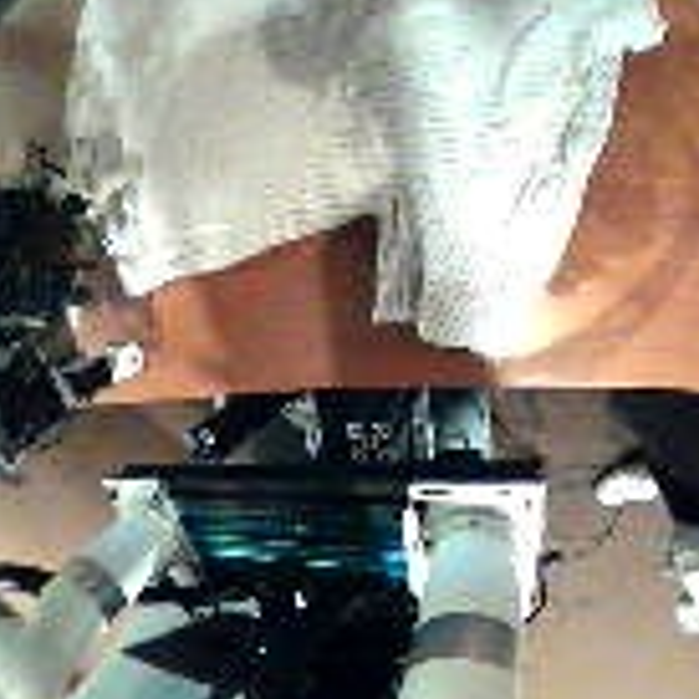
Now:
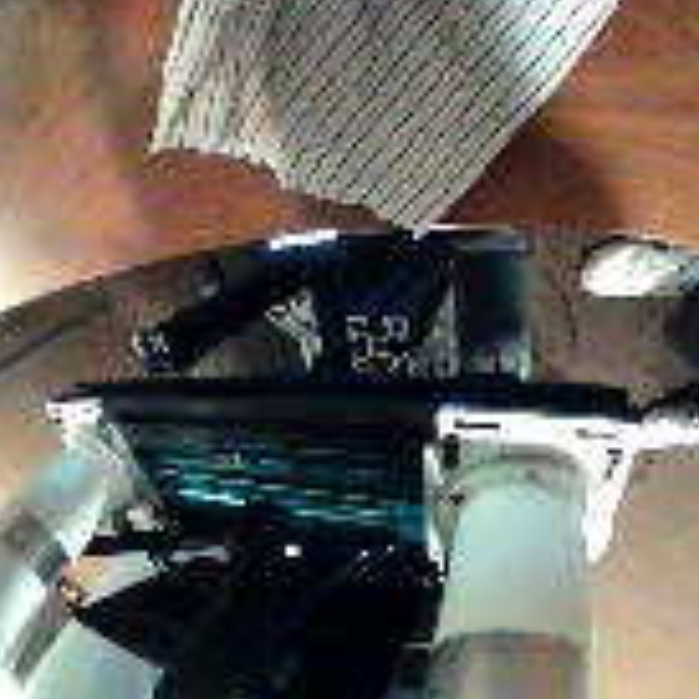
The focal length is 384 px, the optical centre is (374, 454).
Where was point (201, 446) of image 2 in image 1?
[233, 515]
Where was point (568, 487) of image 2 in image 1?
[500, 528]
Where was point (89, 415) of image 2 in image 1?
[145, 491]
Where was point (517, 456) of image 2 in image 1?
[464, 511]
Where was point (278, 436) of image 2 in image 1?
[292, 506]
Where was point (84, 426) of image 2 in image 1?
[139, 499]
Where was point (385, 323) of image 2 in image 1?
[375, 427]
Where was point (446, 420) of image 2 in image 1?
[415, 490]
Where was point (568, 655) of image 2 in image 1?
[495, 625]
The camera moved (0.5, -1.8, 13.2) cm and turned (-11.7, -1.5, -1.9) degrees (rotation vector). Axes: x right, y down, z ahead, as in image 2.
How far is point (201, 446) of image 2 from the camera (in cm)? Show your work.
In image 1: (233, 515)
Lens distortion: too large to triangulate
Estimated depth ~ 34.5 cm
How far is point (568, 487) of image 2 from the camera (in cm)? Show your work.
In image 1: (500, 528)
Lens distortion: too large to triangulate
Estimated depth ~ 23.3 cm
